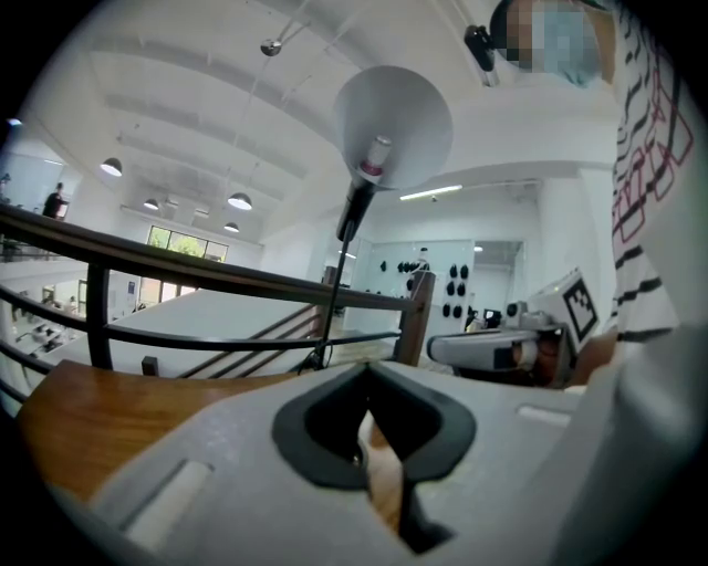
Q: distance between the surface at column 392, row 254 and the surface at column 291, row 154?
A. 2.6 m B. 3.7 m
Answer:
B.
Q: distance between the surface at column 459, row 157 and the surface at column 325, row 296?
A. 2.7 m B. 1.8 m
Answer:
B.
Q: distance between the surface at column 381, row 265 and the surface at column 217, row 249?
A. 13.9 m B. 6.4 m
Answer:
B.
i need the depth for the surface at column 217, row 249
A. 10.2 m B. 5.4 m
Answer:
B.
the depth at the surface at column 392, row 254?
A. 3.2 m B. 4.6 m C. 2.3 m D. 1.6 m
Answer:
B.
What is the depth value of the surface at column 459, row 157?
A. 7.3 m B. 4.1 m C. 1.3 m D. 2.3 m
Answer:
C.
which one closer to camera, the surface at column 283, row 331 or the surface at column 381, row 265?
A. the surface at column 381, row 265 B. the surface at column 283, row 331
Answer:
B.
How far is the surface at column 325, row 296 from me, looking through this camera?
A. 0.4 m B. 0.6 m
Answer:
B.
